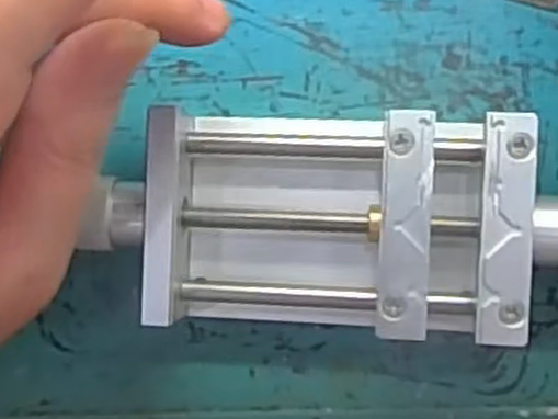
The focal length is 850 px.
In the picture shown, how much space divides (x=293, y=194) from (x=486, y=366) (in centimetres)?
7.2

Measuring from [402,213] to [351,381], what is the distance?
0.191 feet

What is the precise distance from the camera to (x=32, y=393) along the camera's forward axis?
0.25 meters

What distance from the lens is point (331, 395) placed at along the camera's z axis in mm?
241

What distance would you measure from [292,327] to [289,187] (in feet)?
0.13

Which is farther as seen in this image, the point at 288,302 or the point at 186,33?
the point at 288,302

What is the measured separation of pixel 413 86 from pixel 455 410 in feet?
0.30

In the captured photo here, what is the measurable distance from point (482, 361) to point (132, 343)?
0.10 m

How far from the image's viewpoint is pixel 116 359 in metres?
0.25

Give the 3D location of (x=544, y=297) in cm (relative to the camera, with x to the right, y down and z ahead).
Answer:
(7.3, 2.4, 23.7)

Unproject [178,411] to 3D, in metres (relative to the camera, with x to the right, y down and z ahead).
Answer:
(-0.030, 0.060, 0.246)

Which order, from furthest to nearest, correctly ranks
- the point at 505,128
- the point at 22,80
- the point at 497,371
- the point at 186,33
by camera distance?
the point at 497,371 → the point at 505,128 → the point at 186,33 → the point at 22,80

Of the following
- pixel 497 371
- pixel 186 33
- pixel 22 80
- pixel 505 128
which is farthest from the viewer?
pixel 497 371

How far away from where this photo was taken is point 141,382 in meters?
0.25

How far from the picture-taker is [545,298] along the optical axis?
237mm

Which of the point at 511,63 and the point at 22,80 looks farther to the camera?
the point at 511,63

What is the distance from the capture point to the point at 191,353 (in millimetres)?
246

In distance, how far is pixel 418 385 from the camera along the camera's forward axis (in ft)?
0.79

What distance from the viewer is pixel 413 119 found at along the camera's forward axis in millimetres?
209

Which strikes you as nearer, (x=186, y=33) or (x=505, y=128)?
(x=186, y=33)

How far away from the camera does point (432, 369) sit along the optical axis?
23.9 cm

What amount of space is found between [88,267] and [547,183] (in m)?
0.13

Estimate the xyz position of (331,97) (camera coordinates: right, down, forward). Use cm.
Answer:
(1.5, -3.2, 24.3)
